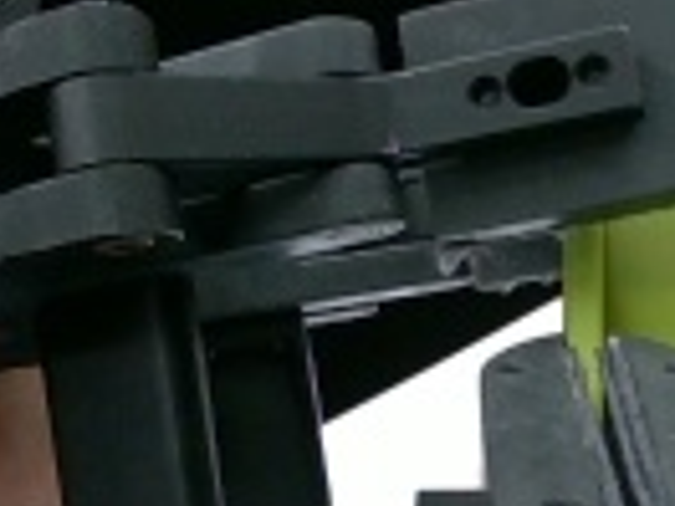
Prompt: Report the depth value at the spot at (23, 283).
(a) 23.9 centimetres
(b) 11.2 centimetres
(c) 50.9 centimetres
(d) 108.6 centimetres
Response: (b)

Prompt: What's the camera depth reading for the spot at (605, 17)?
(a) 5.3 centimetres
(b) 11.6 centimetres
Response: (b)

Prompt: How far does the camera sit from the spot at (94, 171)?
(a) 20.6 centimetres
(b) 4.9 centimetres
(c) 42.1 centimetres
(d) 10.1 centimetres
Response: (d)

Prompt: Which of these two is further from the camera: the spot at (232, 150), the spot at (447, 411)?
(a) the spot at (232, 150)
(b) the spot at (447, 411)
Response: (b)

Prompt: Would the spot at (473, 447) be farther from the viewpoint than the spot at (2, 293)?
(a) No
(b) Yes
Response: (b)

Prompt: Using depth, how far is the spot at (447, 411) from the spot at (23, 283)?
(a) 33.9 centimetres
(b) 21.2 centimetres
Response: (a)

